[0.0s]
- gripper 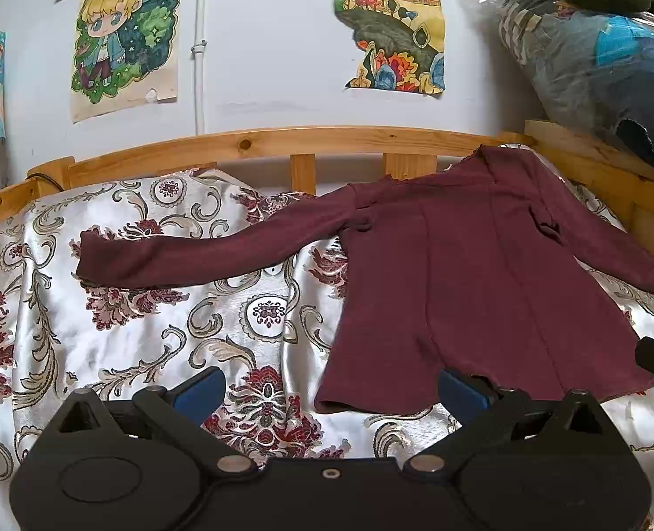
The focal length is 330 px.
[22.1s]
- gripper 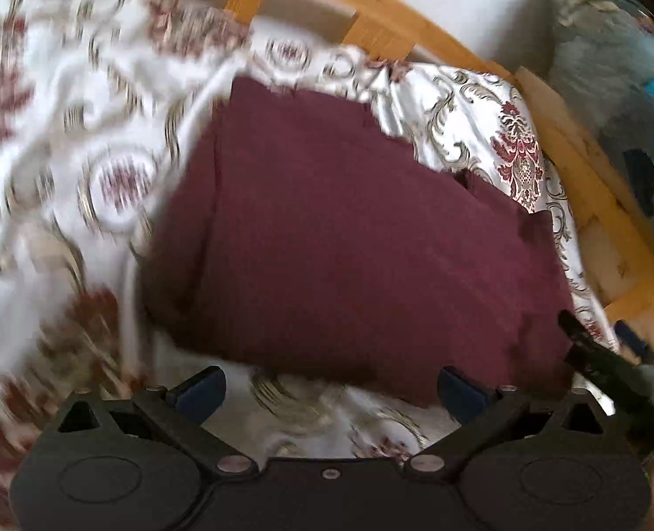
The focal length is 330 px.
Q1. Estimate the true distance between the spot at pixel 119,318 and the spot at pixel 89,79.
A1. About 23.1 cm.

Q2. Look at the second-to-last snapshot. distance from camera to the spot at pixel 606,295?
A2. About 30.5 cm.

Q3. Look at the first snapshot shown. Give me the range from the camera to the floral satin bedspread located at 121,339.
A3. About 29.8 cm.

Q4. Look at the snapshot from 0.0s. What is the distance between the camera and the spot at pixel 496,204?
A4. About 49.0 cm.

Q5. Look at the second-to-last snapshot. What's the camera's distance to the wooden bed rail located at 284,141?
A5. About 58.5 cm.

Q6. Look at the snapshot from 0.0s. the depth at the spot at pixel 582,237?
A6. About 41.4 cm.

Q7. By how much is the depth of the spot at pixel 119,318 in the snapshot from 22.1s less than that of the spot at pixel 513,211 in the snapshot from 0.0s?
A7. 31.7 cm.

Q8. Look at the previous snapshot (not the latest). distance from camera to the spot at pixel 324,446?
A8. About 21.8 cm.

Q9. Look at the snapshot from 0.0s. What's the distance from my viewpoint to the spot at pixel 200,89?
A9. About 56.7 cm.

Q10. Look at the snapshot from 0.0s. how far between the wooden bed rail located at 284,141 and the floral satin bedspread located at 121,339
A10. About 44.4 cm.

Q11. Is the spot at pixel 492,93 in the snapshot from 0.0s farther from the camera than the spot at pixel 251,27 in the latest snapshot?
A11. Yes.

